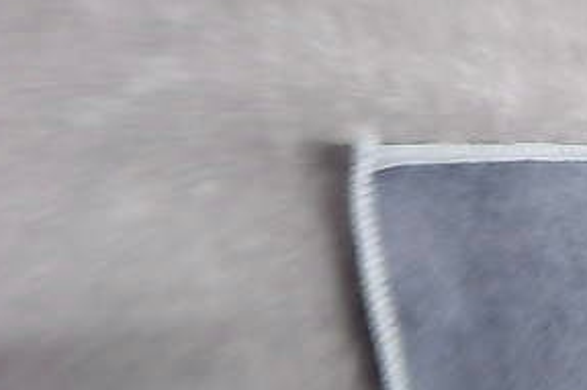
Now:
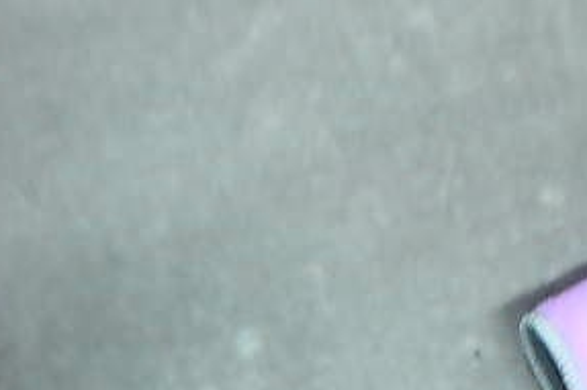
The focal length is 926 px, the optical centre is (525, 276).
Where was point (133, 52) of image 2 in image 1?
out of view
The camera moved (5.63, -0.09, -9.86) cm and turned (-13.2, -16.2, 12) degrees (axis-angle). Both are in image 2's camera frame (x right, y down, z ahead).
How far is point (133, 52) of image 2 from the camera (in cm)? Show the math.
Same point in image 1: out of view, so can't triangulate
Depth ≈ 34.1 cm
